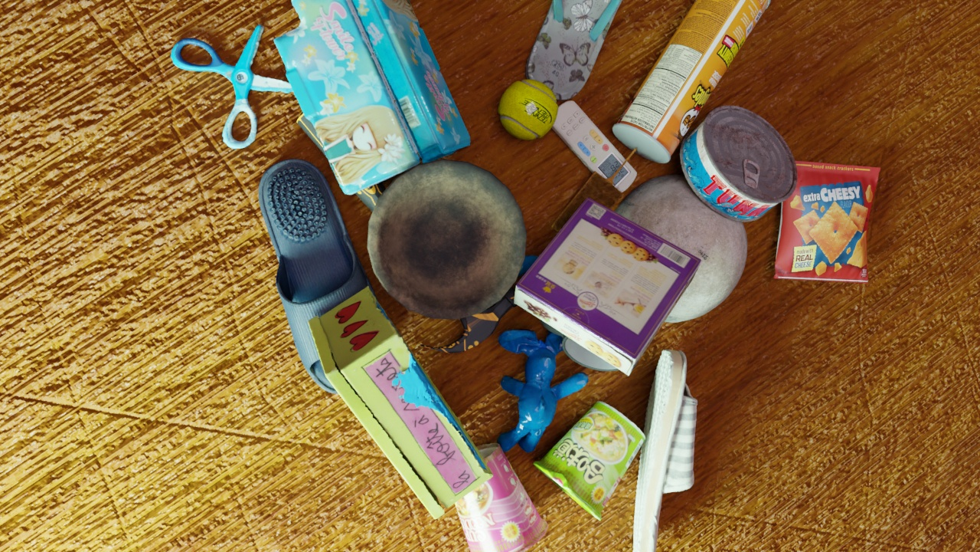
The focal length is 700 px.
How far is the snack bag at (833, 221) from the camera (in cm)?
86.9
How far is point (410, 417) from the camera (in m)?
0.68
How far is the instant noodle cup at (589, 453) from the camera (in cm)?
82.0
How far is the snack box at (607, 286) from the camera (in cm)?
74.4
